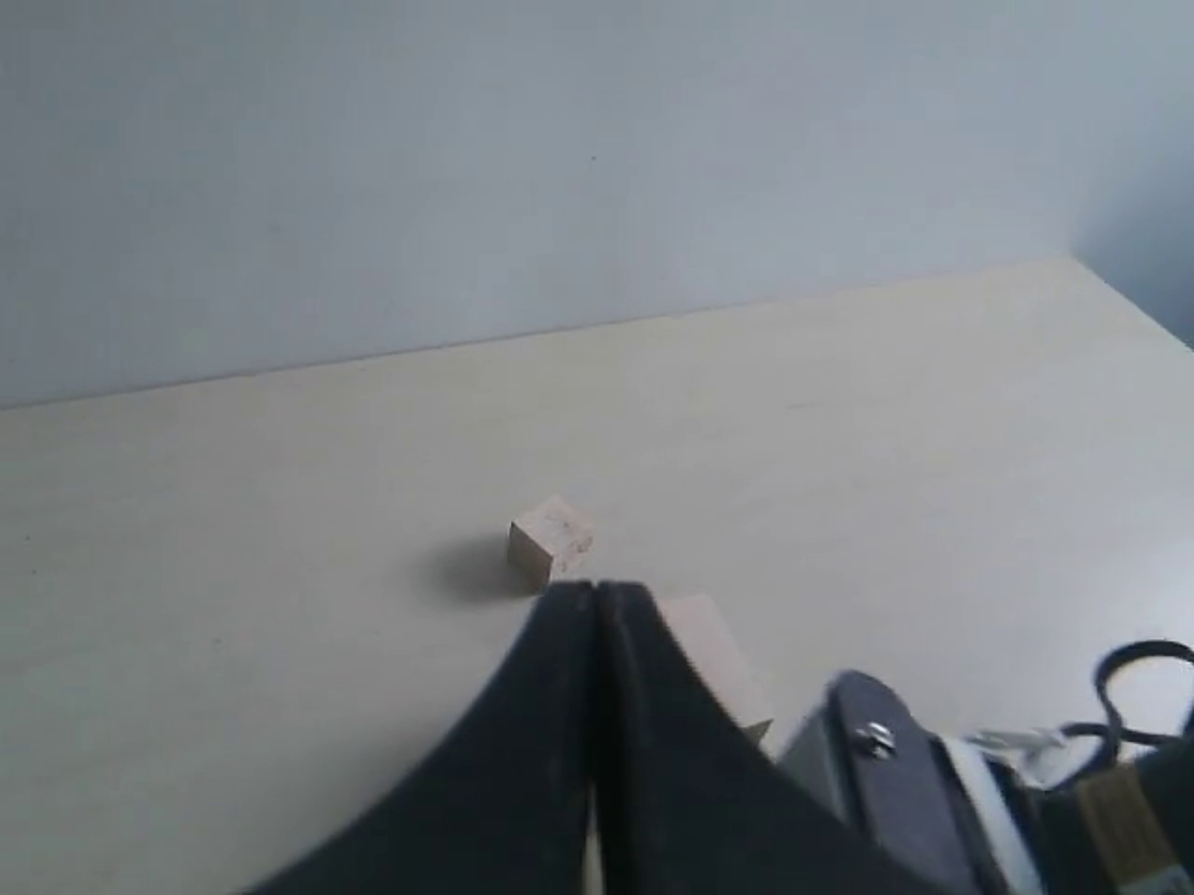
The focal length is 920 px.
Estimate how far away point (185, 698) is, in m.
0.512
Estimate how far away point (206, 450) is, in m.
0.645
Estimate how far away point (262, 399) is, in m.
0.688
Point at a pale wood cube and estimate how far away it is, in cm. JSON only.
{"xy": [719, 662], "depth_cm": 49.0}
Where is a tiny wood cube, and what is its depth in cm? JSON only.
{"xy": [551, 541], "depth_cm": 58.5}
